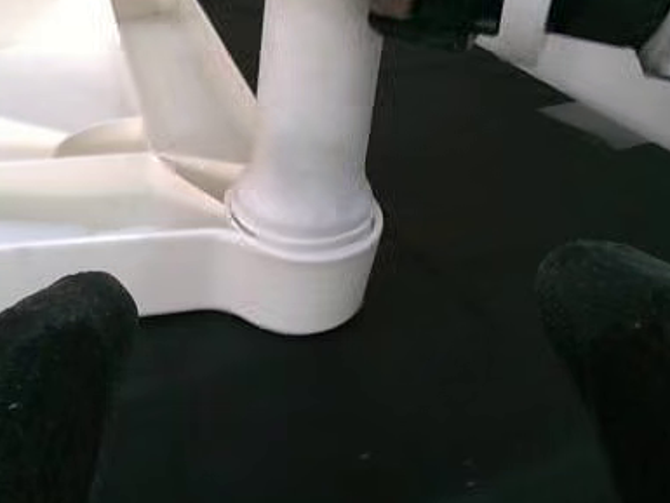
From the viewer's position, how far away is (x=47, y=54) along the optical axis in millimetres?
368

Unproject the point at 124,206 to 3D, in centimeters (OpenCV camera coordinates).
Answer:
(-7.1, -1.5, 24.3)

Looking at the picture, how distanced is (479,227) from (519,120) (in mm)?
141

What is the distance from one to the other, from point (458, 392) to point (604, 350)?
0.529 feet

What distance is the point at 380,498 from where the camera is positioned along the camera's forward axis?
0.208 metres

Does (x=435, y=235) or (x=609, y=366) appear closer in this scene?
(x=609, y=366)

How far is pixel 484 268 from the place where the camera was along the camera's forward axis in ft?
0.999

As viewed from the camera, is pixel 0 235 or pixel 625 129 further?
pixel 625 129

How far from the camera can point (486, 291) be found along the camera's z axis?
0.291 metres

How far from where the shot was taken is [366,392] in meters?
0.238

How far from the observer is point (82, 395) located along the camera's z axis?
0.257ft

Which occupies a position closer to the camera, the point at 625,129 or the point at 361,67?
the point at 361,67

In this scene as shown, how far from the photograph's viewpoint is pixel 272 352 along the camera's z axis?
0.807 feet

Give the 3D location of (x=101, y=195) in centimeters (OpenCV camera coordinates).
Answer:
(-7.8, -1.9, 23.9)

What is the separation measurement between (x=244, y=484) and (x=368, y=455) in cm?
3.8

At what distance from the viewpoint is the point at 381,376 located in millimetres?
244

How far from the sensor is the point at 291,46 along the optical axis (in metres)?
0.206

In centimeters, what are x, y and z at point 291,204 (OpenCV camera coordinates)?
(-1.3, -1.5, 23.4)

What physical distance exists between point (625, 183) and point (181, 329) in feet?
0.857

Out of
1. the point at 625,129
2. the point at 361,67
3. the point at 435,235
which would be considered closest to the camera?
the point at 361,67

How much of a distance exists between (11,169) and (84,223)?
2.9 centimetres

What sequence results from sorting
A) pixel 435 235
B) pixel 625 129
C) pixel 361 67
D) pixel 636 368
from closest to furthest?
pixel 636 368
pixel 361 67
pixel 435 235
pixel 625 129

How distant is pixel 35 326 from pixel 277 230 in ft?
0.521
